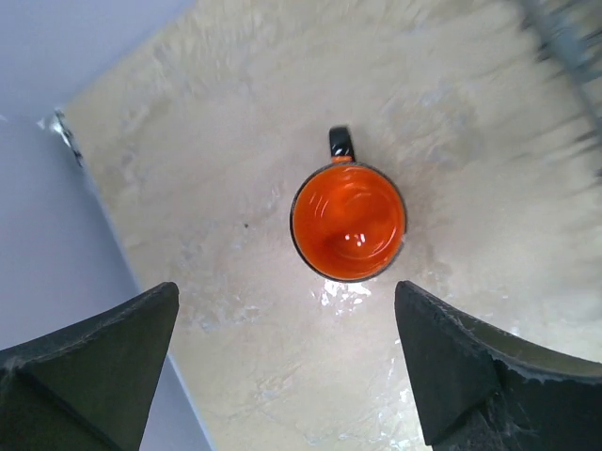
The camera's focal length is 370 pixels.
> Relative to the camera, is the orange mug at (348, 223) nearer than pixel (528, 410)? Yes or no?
No.
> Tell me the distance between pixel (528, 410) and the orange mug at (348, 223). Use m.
Approximately 0.28 metres.
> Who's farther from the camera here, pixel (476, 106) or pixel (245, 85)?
Pixel (245, 85).
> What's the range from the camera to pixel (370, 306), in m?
Approximately 0.35 metres.
